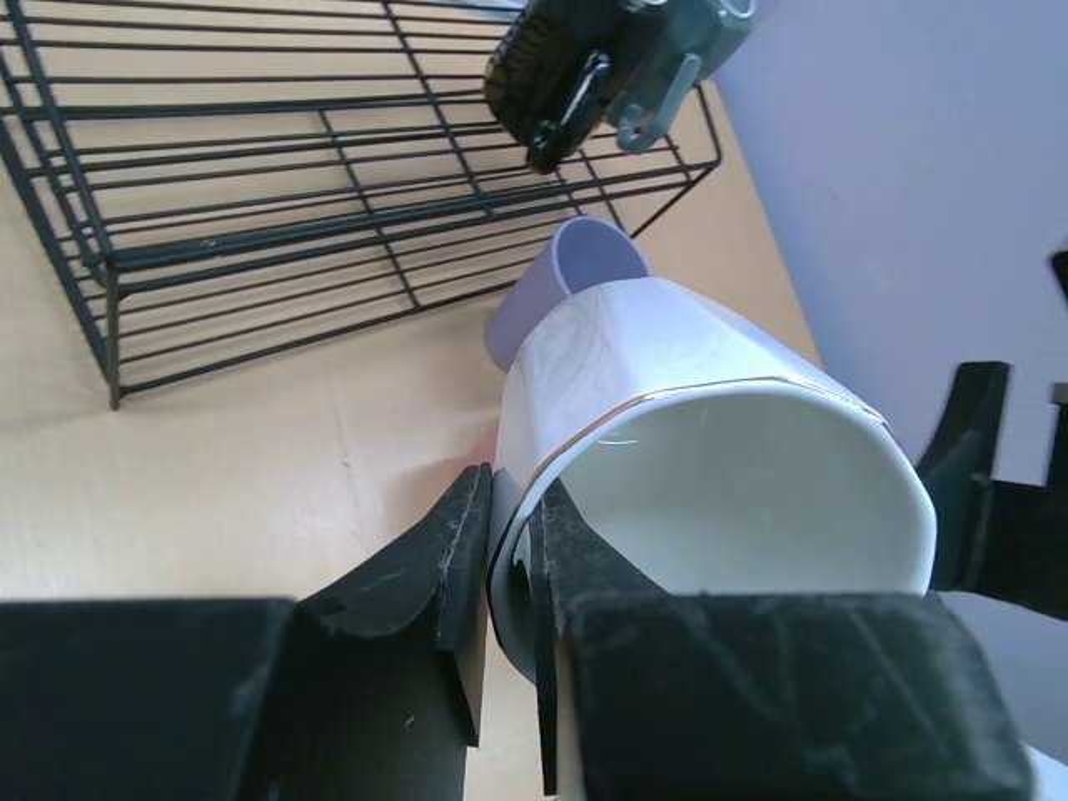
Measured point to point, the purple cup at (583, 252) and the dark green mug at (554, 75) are 133 mm apart.
